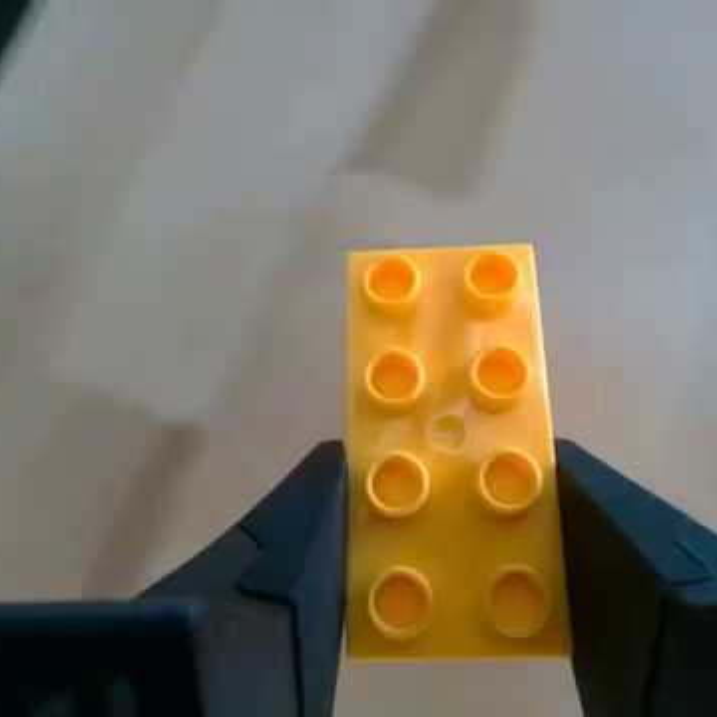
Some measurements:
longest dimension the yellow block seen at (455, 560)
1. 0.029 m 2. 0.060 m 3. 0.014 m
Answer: 2. 0.060 m
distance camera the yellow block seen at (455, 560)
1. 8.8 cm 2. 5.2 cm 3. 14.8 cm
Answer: 1. 8.8 cm
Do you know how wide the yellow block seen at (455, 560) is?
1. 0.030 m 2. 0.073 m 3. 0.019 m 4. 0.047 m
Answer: 1. 0.030 m
